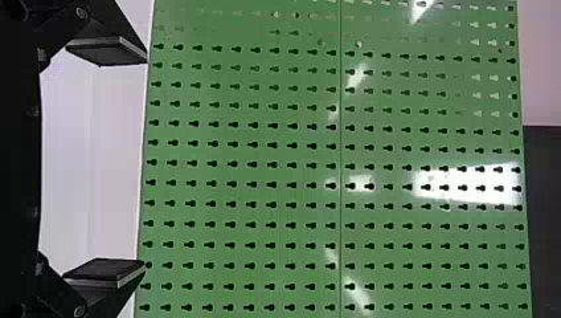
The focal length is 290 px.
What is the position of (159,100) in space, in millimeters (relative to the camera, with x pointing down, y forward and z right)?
(-154, 722, -305)

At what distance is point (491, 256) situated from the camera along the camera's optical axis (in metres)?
0.732

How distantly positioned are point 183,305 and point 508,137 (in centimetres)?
94.6

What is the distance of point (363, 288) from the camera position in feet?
2.330

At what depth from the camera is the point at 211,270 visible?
2.278 ft

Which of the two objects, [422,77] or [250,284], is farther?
[422,77]

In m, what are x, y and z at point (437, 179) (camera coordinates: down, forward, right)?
(0.048, 0.742, 0.411)

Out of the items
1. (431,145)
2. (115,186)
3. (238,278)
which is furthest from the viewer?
(431,145)

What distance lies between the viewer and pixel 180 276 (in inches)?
27.17

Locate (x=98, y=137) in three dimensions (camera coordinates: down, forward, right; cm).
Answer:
(-5.3, 63.3, -40.5)

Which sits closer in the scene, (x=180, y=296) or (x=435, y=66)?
(x=180, y=296)

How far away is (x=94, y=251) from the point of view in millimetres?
612

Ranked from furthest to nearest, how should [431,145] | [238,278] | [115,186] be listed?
1. [431,145]
2. [238,278]
3. [115,186]

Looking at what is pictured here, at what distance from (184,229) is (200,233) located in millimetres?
40

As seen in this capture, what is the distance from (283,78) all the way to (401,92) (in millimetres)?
316

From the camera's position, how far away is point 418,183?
73.9 centimetres

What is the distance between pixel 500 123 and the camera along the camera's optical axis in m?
0.763

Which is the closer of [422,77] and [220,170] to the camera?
[220,170]

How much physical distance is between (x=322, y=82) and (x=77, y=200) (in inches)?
24.54

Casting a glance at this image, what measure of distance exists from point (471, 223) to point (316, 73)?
56.1 centimetres

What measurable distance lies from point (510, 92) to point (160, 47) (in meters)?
0.949

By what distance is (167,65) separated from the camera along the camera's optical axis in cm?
73.2

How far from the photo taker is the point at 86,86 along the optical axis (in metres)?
0.628
